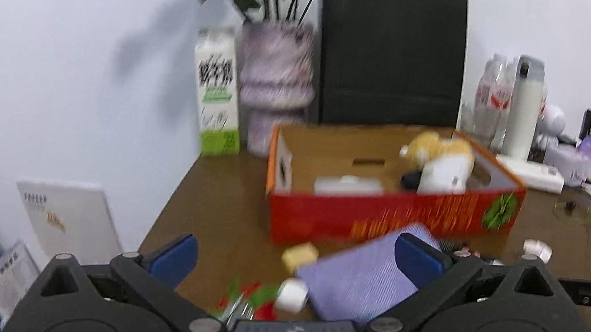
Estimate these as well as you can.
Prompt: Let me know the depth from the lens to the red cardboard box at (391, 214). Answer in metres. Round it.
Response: 0.32 metres.

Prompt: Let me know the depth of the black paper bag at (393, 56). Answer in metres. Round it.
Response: 0.50 metres.

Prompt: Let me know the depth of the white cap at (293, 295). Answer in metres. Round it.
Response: 0.26 metres.

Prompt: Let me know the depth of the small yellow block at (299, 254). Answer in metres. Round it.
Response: 0.31 metres.

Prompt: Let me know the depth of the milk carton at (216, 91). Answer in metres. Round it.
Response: 0.53 metres.

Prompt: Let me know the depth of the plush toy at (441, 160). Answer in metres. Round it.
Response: 0.37 metres.

